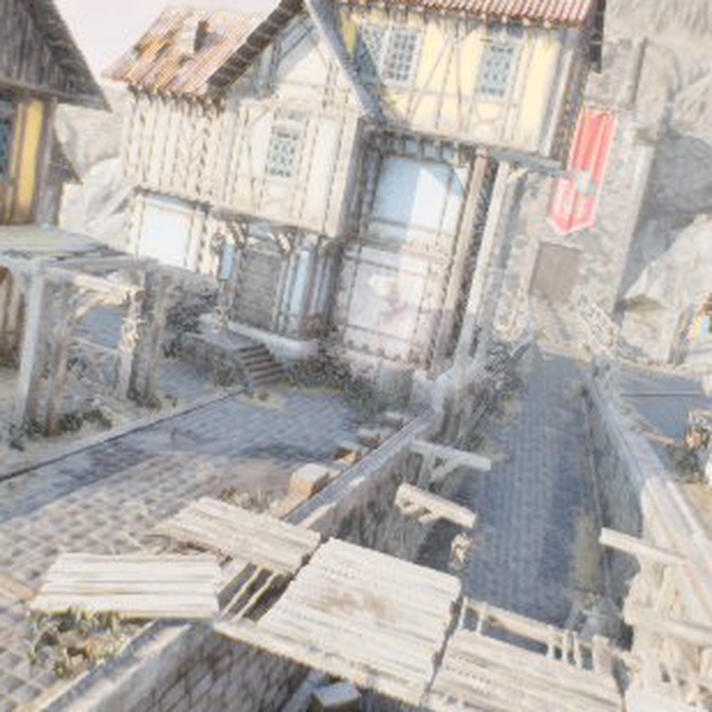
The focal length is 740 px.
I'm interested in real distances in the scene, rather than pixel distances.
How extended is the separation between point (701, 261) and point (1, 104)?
46.6 meters

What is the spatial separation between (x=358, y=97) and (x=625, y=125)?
37.6 m

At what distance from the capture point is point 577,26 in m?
16.2

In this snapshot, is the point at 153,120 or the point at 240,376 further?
the point at 153,120

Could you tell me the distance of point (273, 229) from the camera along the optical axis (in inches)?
725

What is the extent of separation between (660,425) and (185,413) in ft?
49.2

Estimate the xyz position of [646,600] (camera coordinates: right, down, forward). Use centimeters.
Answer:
(590, 489, 1512)

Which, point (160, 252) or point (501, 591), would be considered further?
point (160, 252)

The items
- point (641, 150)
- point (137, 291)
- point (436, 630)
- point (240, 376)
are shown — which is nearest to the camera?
point (436, 630)

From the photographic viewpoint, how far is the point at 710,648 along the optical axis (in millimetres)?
10871

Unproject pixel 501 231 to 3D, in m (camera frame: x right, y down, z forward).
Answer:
(10.43, -9.03, 51.82)

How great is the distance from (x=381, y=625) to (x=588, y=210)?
46077 millimetres

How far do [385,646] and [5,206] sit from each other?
39.3ft

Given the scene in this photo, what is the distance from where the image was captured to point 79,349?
1805cm

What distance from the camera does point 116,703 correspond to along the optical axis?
7714 millimetres

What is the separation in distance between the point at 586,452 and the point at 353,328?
9997 mm

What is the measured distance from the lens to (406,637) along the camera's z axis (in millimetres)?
9045

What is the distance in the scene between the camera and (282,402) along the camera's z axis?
17796 mm

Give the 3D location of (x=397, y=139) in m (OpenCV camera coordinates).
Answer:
(1.09, -5.63, 18.64)

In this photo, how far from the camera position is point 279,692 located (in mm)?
12015

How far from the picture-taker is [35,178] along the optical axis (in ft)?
52.3

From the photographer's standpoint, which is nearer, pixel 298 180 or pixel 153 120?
pixel 298 180

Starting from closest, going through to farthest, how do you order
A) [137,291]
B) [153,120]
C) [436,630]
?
[436,630], [137,291], [153,120]
